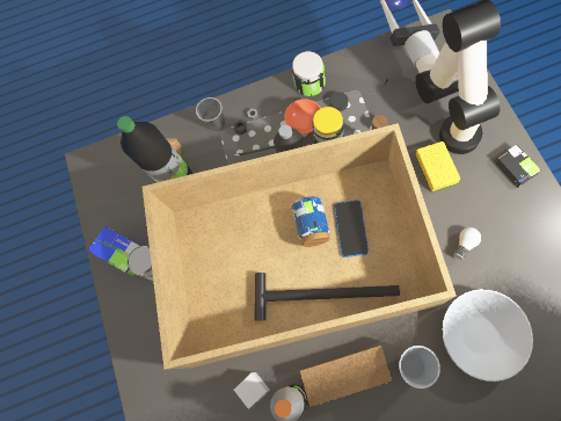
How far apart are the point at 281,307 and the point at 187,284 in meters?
0.24

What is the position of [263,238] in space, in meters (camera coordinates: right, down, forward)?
(-0.041, 0.070, 1.196)

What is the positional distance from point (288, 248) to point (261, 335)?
0.21 metres

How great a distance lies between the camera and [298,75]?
1.22 meters

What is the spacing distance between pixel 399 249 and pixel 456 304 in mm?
182

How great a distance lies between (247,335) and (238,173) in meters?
0.38

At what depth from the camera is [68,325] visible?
2.10m

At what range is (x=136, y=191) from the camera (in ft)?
4.21

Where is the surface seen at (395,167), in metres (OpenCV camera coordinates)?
(0.283, -0.105, 1.143)

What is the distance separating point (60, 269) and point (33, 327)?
0.26 meters

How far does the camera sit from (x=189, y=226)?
1.23 m

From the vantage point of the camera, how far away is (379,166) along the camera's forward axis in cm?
121.1

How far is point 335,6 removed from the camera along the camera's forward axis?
241.2cm

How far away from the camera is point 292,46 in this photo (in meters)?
2.37

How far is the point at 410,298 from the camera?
1103mm

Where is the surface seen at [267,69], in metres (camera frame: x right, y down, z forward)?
(-0.066, -0.706, 2.351)

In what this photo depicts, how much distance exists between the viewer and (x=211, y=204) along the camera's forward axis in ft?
4.07

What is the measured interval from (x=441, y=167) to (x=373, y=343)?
0.46 metres
